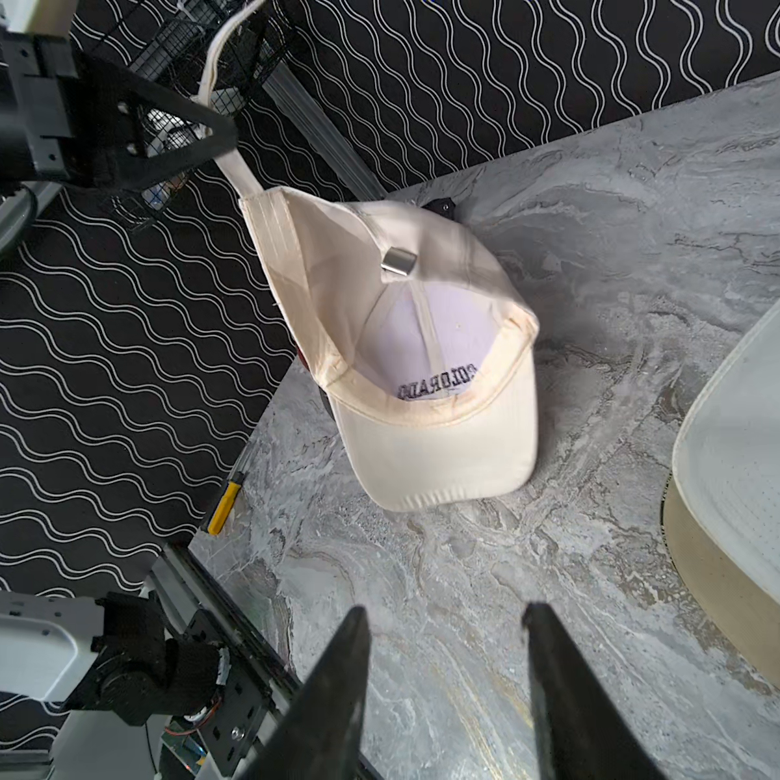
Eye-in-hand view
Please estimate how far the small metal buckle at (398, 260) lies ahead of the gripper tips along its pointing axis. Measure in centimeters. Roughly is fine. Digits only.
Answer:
29
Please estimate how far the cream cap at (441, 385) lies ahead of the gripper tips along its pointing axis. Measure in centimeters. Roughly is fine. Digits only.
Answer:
29
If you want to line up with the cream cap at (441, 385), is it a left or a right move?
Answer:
left
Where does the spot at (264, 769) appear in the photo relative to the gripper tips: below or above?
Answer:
below
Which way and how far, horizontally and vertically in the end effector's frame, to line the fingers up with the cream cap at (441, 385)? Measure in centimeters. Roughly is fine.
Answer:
1 left, 9 down
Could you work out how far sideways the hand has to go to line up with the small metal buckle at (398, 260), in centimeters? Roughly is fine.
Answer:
5 left
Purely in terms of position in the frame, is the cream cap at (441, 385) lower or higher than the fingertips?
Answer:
higher
